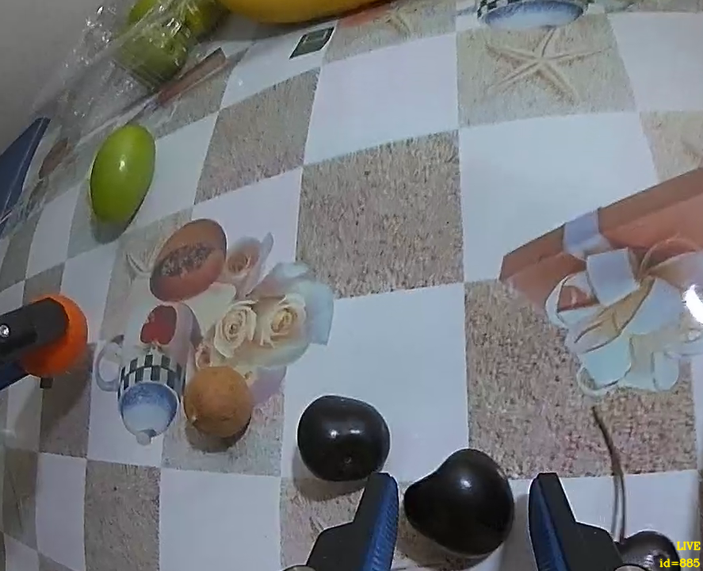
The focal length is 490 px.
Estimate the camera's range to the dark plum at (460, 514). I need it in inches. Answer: 4.3 inches
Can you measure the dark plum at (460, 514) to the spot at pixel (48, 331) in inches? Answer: 7.0 inches
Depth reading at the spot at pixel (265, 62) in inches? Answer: 10.1 inches
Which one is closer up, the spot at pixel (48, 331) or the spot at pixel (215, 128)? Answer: The spot at pixel (48, 331)
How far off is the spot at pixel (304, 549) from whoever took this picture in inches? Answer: 5.7 inches
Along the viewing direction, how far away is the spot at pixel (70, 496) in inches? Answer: 8.6 inches
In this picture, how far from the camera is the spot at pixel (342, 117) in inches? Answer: 8.0 inches
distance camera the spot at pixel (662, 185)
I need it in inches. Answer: 5.2 inches
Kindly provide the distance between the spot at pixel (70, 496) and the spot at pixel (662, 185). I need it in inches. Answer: 12.1 inches
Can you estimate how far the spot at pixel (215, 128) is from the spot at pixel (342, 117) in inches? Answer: 3.4 inches
